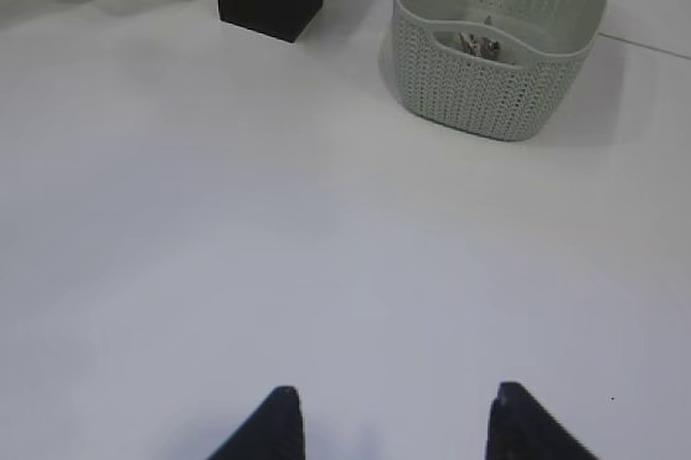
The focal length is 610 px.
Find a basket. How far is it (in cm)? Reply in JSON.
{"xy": [503, 98], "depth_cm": 45.3}
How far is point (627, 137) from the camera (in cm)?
51.7
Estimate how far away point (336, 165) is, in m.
0.458
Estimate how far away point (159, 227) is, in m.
0.405
